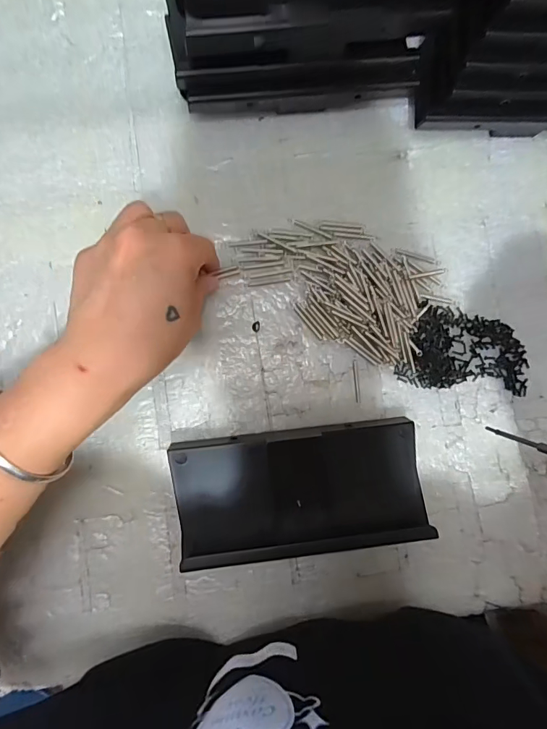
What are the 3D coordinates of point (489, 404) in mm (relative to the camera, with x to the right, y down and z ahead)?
(161, 30, 316)

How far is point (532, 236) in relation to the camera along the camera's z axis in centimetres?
32.8

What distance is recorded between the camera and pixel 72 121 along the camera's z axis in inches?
12.59

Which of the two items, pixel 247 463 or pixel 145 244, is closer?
pixel 145 244

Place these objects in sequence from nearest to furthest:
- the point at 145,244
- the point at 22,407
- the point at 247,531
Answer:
1. the point at 22,407
2. the point at 145,244
3. the point at 247,531

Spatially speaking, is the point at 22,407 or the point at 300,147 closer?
the point at 22,407

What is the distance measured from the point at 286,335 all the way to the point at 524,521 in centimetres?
21.7

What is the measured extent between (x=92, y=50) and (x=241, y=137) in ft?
0.431

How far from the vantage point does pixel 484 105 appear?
0.300 meters

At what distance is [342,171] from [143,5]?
0.200 m

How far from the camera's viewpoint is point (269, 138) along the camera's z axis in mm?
326

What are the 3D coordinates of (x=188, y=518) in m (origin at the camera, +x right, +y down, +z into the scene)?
(-0.056, 0.101, 0.280)

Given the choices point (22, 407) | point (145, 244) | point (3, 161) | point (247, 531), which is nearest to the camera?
point (22, 407)

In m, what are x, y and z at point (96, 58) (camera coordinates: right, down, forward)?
(-0.135, -0.234, 0.324)

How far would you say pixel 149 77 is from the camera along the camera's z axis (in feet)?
1.066

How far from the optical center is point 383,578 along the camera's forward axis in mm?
298

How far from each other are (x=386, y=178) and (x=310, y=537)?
0.270 m

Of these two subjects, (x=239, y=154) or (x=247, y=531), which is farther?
(x=239, y=154)

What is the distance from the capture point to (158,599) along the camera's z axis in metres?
0.289

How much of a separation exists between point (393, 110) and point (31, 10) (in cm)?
28.8

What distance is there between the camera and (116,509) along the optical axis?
0.294 m

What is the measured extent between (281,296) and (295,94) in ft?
0.487

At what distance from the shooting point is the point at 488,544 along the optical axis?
0.302 m
